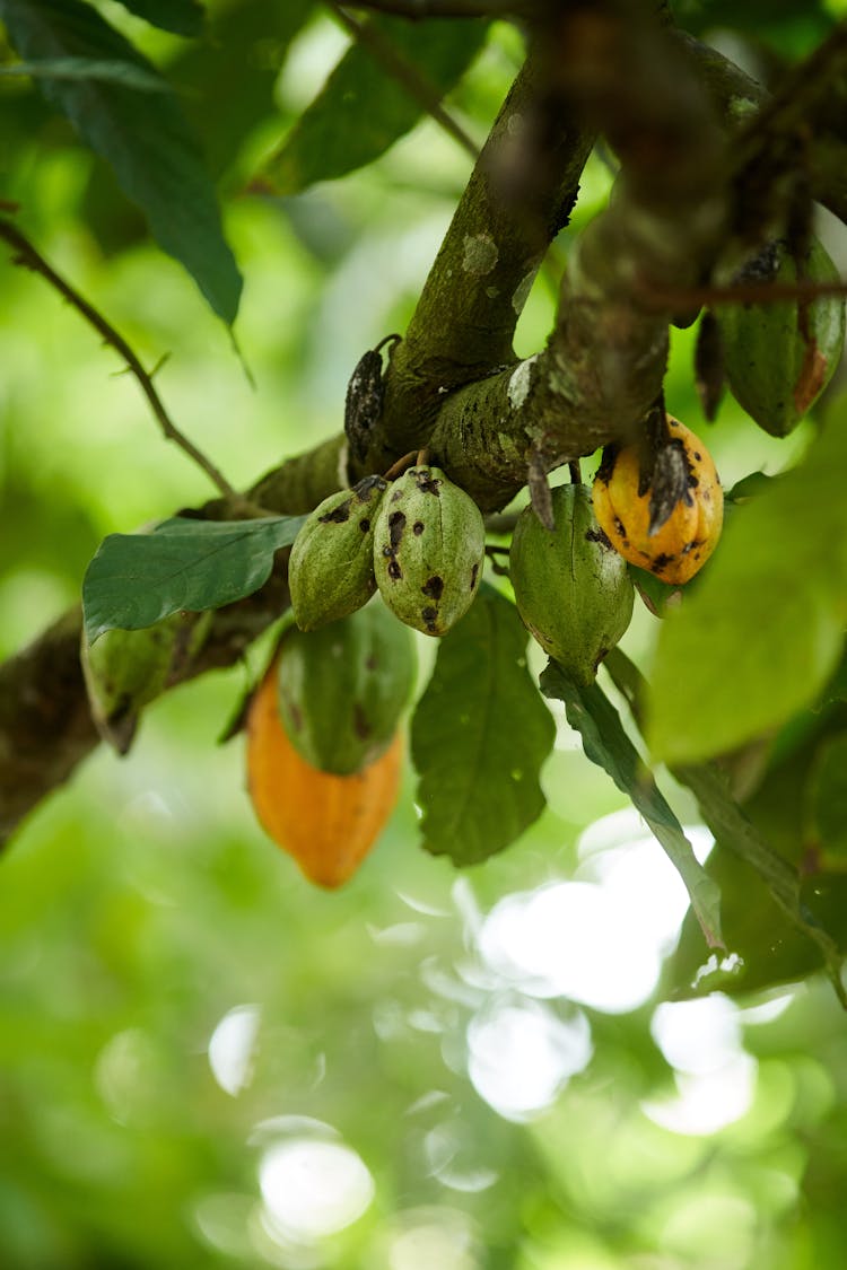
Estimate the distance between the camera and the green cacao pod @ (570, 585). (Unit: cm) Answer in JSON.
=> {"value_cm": 113.2}
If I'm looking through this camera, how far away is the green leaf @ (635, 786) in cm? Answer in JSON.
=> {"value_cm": 117.2}
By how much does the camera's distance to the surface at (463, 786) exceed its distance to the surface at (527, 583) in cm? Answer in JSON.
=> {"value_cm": 38.4}
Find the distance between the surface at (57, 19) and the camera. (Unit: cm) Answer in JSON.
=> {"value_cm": 151.5}
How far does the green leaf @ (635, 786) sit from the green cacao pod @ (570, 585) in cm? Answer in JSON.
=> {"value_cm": 12.7}
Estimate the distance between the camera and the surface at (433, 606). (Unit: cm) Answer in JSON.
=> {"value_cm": 110.9}
